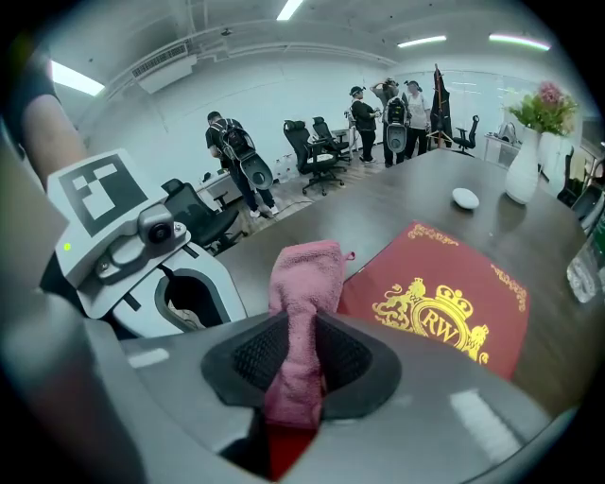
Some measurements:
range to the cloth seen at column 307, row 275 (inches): 4.8
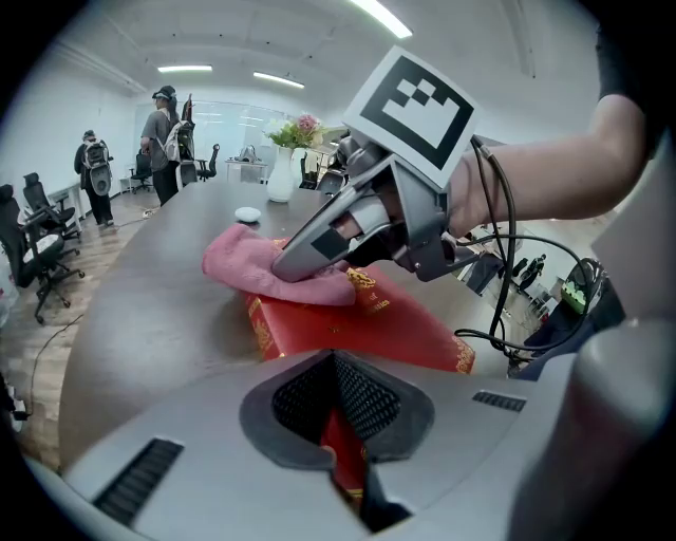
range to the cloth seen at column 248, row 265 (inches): 5.4
